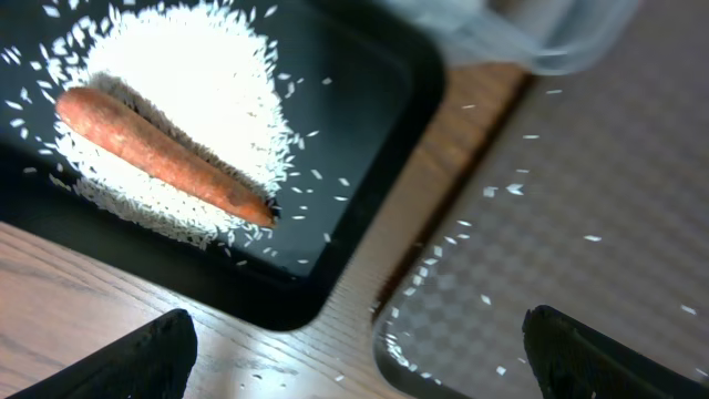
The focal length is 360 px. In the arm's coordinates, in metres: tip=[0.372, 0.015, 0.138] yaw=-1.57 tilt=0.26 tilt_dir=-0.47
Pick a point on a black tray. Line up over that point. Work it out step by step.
Black tray: pixel (346, 43)
Spot straight below the gripper: (329, 201)
Offset right in the image ~ 0.010 m
Offset up in the image ~ 0.097 m
Image right, in the arm's axes = (cos(yaw), sin(yaw)) = (cos(-1.57), sin(-1.57)) = (0.001, -1.000)
Image up, in the arm's axes = (-sin(yaw), cos(yaw)) = (1.000, 0.001)
Move = offset right * image right + offset up * image up = 0.010 * (0.001, -1.000) + 0.097 * (1.000, 0.001) = (0.097, -0.010) m
Target = tip + move = (0.372, 0.015) + (0.097, -0.010) = (0.469, 0.005) m
Length of the move = sqrt(0.097**2 + (-0.010)**2) = 0.098 m
Lined up already (within 0.02 m)? 0.098 >= 0.02, so no
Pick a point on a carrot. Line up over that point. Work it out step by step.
Carrot: pixel (94, 114)
Spot straight below the gripper: (329, 201)
Offset right in the image ~ -0.122 m
Offset up in the image ~ 0.054 m
Image right, in the arm's axes = (cos(yaw), sin(yaw)) = (cos(-1.57), sin(-1.57)) = (0.001, -1.000)
Image up, in the arm's axes = (-sin(yaw), cos(yaw)) = (1.000, 0.001)
Move = offset right * image right + offset up * image up = -0.122 * (0.001, -1.000) + 0.054 * (1.000, 0.001) = (0.054, 0.122) m
Target = tip + move = (0.372, 0.015) + (0.054, 0.122) = (0.426, 0.137) m
Length of the move = sqrt(0.054**2 + 0.122**2) = 0.133 m
Lined up already (within 0.02 m)? 0.133 >= 0.02, so no
